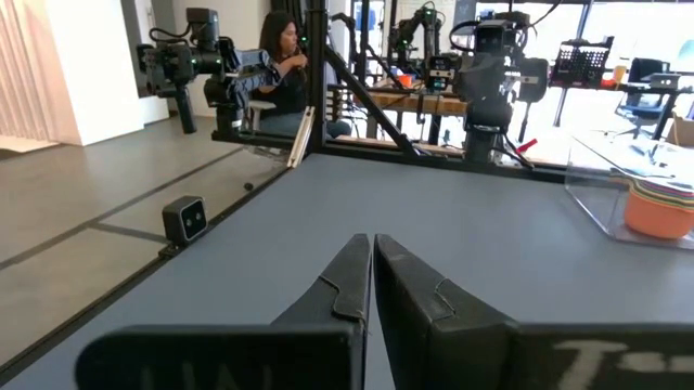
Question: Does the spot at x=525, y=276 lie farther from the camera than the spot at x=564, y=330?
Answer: Yes

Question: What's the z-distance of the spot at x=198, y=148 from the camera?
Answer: 3160 millimetres or so.

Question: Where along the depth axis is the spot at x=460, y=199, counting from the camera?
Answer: 573 millimetres from the camera.

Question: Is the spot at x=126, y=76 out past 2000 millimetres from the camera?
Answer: Yes

